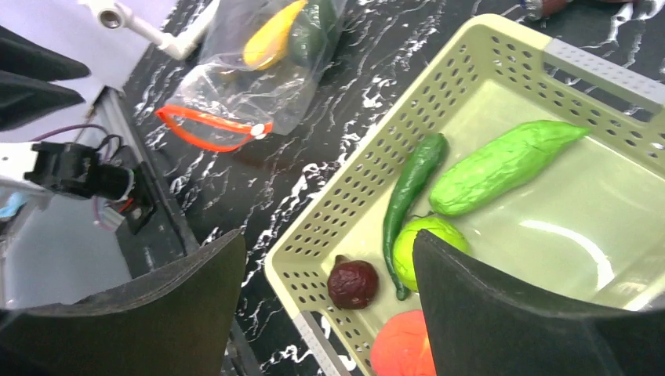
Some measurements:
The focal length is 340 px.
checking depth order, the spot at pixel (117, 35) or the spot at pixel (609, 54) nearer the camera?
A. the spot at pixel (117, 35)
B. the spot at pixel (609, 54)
B
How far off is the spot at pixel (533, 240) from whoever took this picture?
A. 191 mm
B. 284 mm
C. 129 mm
B
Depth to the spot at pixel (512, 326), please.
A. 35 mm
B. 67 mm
B
